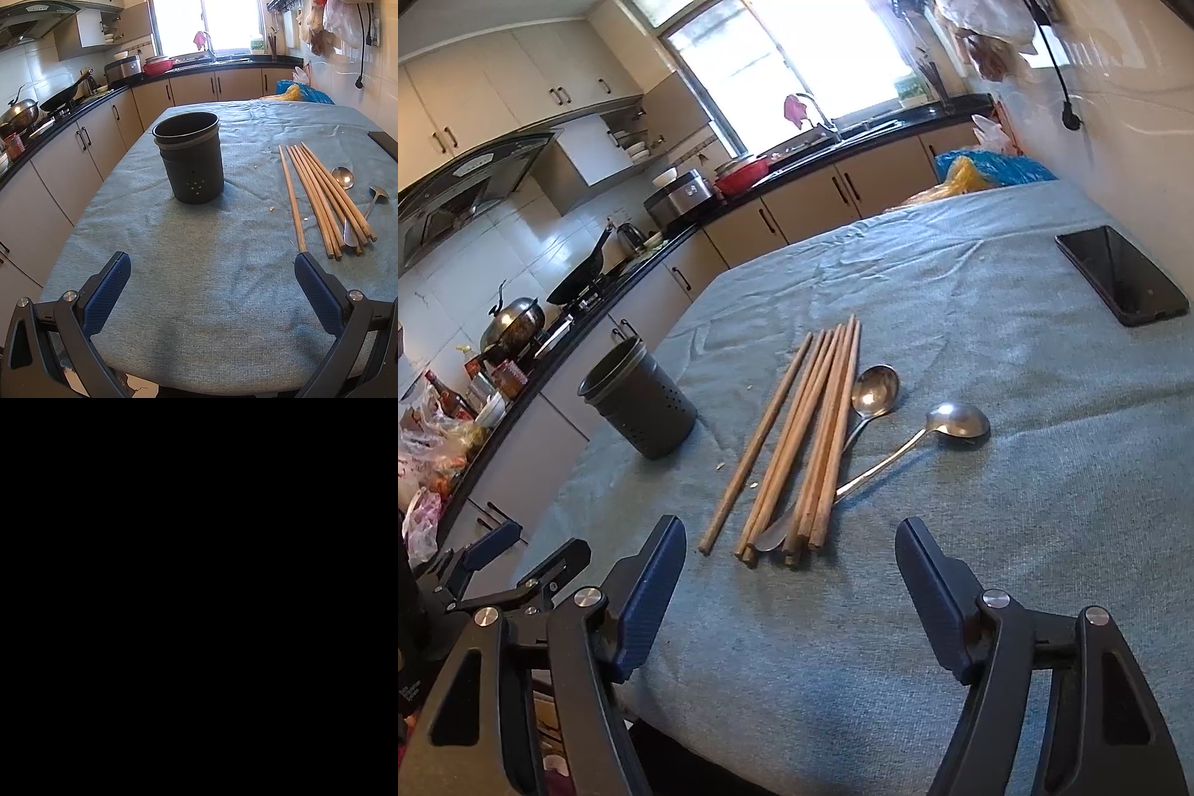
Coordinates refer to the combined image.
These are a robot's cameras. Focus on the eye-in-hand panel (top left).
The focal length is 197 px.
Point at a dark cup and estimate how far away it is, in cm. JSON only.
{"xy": [189, 162], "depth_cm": 22.1}
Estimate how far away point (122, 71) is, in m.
1.253
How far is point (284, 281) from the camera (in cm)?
16.8
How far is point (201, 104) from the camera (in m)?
0.633
